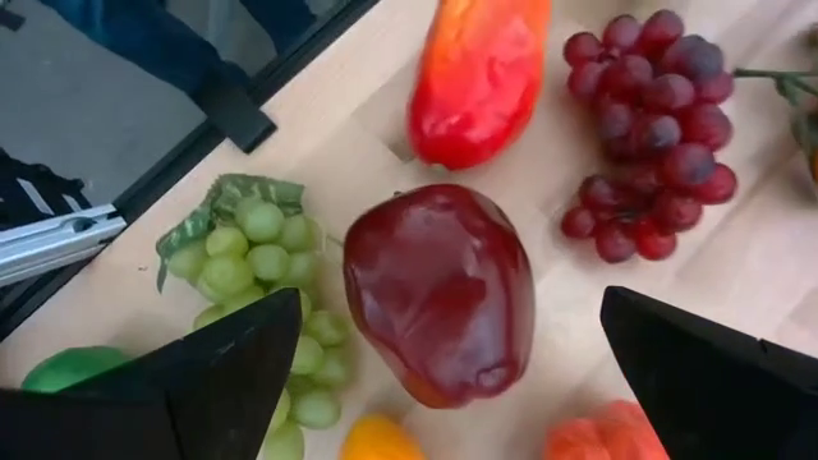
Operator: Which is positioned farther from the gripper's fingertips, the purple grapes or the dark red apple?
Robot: the purple grapes
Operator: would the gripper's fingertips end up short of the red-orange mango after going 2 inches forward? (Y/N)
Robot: Y
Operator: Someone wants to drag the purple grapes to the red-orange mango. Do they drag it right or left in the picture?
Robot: left
